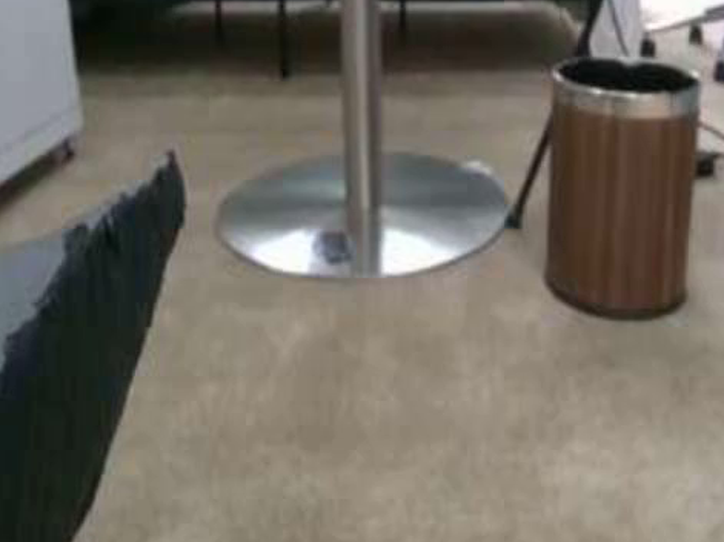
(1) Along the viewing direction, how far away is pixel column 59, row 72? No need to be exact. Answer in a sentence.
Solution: The distance from the camera to pixel column 59, row 72 is 1.7m.
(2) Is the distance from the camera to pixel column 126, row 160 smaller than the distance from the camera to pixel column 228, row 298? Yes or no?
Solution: no
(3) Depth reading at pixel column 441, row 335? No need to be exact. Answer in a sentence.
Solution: The z-distance from the camera to pixel column 441, row 335 is 1.0m.
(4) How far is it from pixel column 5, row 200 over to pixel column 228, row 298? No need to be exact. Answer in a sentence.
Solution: The Euclidean distance from pixel column 5, row 200 to pixel column 228, row 298 measures 0.7m.
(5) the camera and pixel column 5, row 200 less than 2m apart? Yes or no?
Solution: yes
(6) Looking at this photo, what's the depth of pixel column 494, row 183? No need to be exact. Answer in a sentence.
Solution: Pixel column 494, row 183 appears at a camera distance of 1.5m.
